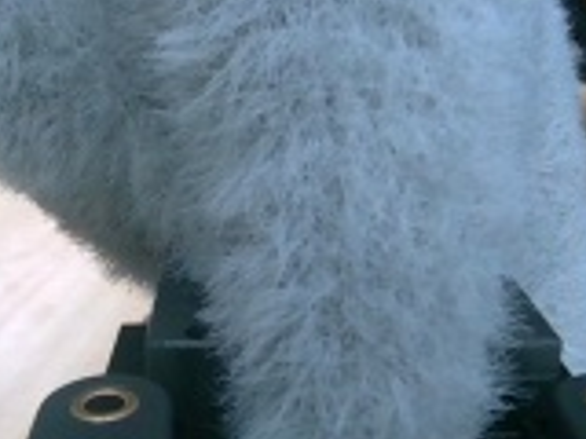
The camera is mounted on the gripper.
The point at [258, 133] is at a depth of 8.1 cm.
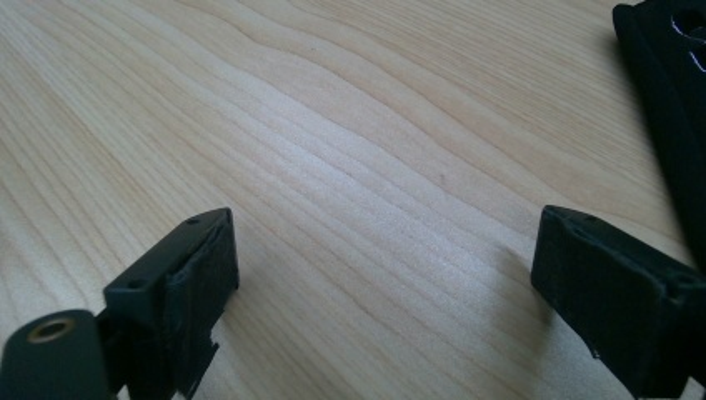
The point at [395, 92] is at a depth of 13.5 cm.
